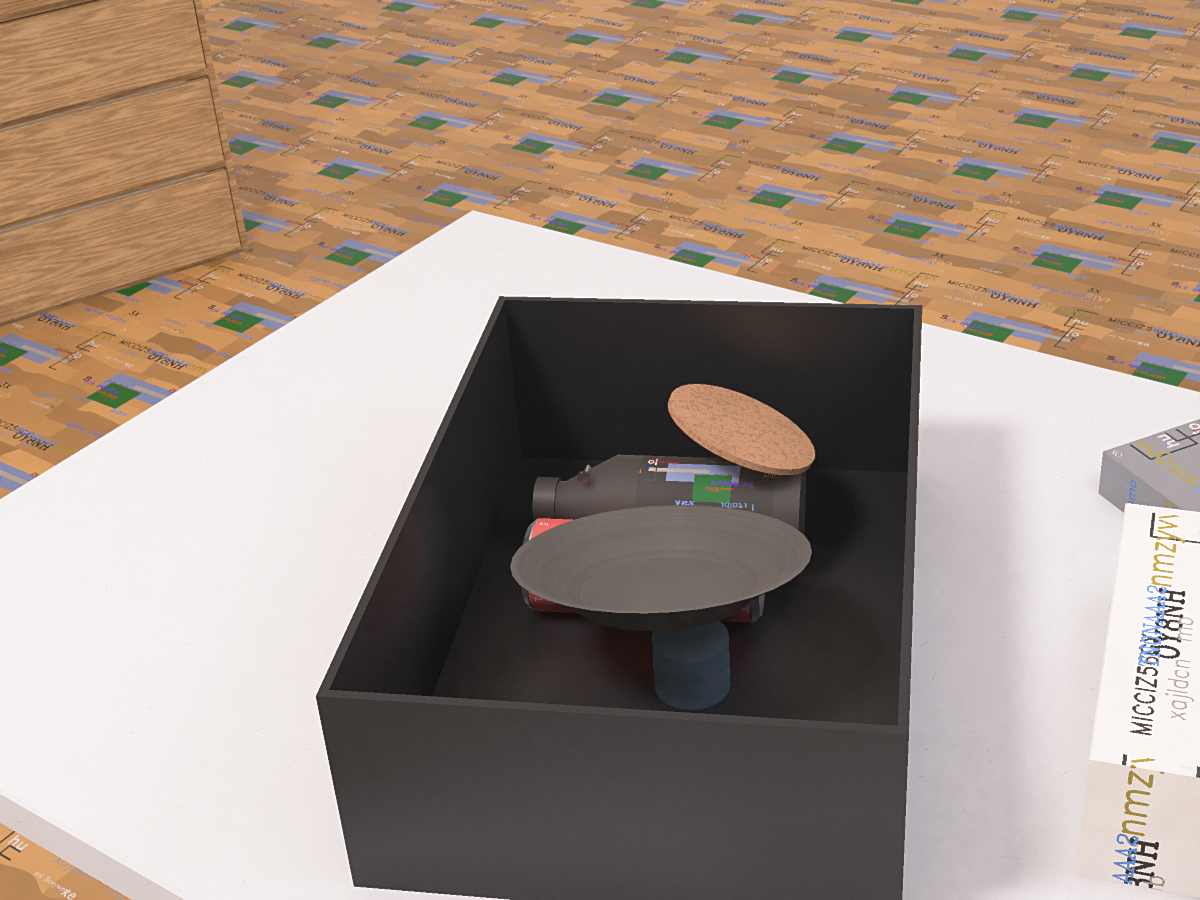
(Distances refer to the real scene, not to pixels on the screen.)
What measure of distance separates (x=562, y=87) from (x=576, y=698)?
2642 mm

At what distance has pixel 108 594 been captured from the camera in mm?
1054

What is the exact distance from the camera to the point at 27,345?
105.20 inches

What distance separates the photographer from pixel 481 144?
3.224m

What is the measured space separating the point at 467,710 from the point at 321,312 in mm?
641

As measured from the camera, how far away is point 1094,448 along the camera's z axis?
1.117 m

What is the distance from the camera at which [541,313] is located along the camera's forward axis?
3.559 feet

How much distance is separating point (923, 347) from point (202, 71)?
1792mm

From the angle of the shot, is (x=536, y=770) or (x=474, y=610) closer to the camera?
(x=536, y=770)

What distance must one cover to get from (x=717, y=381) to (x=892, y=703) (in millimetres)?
258

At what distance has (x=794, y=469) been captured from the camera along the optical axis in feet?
3.247

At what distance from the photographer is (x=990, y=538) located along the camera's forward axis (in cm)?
104.3

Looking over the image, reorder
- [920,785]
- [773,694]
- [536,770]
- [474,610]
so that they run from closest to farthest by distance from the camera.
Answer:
[536,770] → [920,785] → [773,694] → [474,610]

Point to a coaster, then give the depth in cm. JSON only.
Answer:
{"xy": [741, 429], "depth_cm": 101.0}

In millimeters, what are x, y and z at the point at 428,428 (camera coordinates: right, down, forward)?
(-117, -15, 1191)

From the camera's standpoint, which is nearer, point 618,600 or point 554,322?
point 618,600

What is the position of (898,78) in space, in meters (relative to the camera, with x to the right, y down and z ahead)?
(0.576, -0.717, 3.365)

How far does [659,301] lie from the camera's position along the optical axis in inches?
42.08
